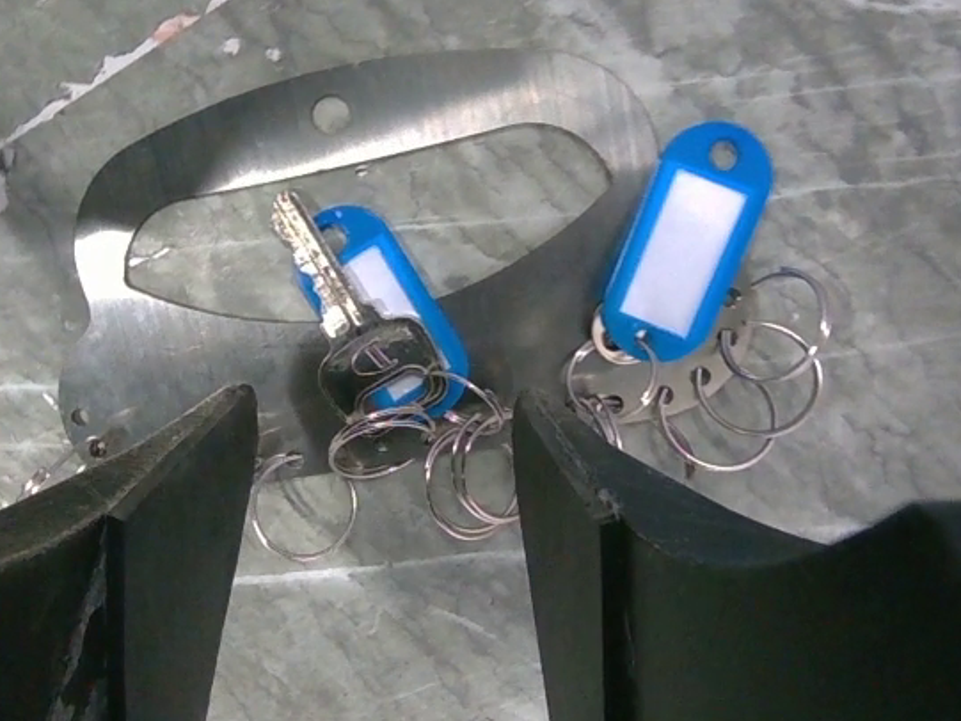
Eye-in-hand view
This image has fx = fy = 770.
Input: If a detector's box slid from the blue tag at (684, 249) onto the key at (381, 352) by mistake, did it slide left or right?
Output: Left
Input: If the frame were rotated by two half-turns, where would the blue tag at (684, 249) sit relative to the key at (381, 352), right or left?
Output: Right
